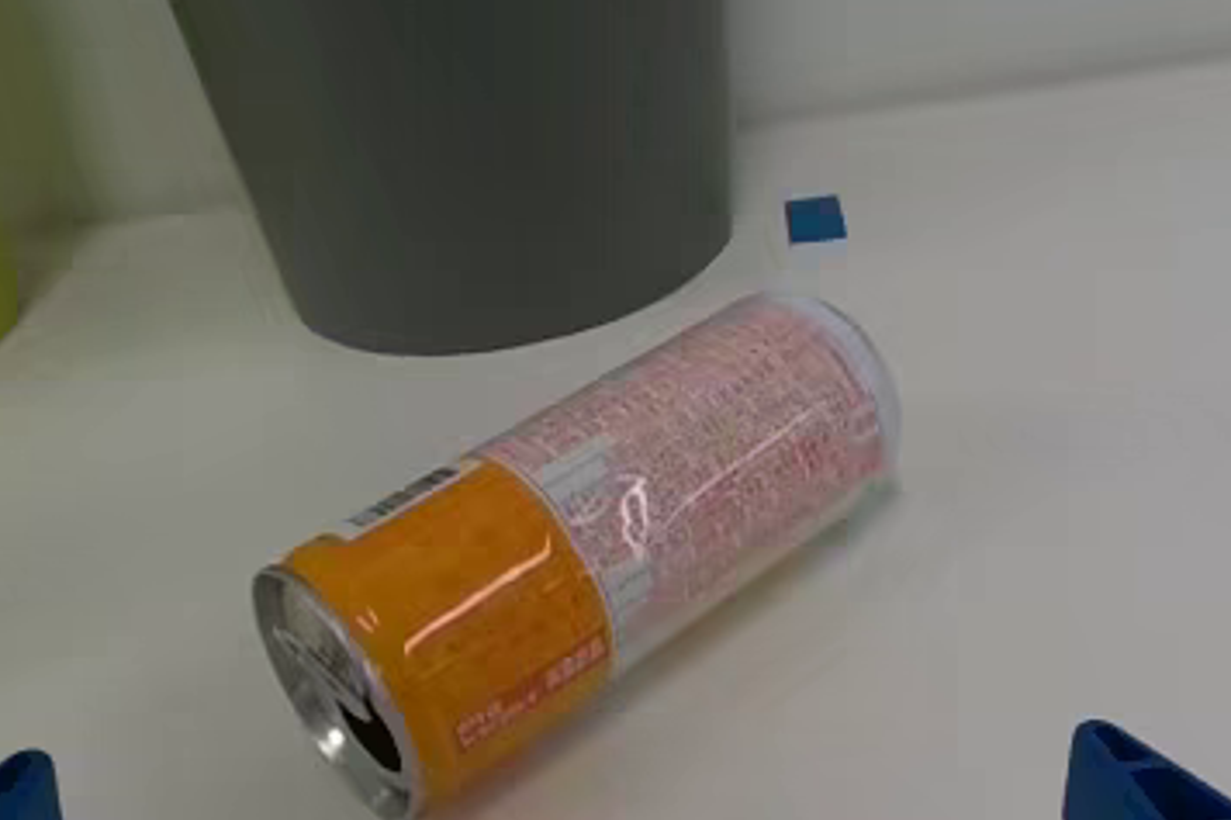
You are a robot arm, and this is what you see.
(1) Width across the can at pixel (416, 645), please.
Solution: 4.9 centimetres
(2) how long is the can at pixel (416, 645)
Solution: 13.8 centimetres
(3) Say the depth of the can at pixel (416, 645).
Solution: 22.7 centimetres
